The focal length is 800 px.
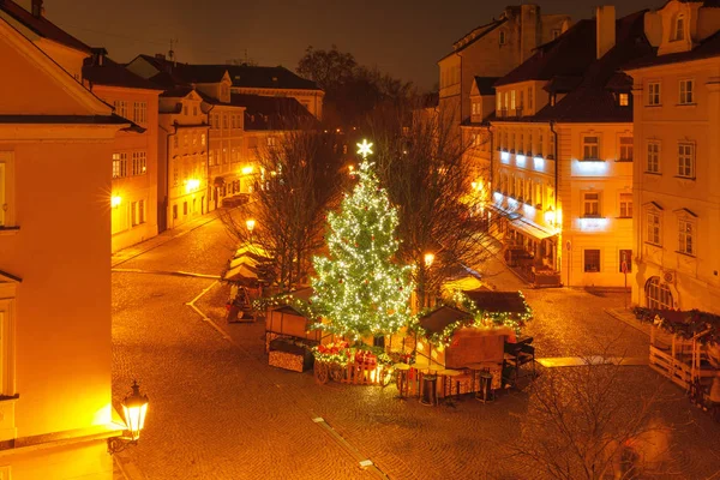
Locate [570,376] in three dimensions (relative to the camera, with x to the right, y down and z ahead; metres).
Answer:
(5.65, 3.65, 21.33)

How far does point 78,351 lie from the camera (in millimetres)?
10914

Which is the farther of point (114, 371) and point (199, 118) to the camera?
point (199, 118)

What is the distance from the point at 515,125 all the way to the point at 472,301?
23.5 meters

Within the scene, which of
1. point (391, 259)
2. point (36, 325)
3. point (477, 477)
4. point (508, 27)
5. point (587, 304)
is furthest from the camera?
point (508, 27)

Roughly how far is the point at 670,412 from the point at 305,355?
9606 mm

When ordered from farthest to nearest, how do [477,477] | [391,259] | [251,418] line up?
[391,259], [251,418], [477,477]

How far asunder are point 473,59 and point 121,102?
1091 inches

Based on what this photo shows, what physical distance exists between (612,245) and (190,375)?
2217 cm

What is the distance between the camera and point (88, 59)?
133 ft

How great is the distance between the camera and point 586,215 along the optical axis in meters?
36.4

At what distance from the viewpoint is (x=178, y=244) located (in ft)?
162

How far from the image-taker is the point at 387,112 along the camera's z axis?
62562 millimetres

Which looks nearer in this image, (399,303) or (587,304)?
(399,303)

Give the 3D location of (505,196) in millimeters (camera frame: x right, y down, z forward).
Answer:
(8944, -2687, 48781)

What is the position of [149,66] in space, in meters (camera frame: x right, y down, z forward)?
(-15.95, -13.13, 60.22)

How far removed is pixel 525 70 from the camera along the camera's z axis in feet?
154

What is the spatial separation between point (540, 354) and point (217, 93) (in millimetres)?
49475

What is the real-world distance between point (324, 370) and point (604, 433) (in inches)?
395

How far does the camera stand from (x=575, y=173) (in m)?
36.7

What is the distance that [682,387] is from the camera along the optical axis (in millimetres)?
20891

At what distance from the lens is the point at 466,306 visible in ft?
78.7

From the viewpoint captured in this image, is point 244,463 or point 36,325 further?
point 244,463
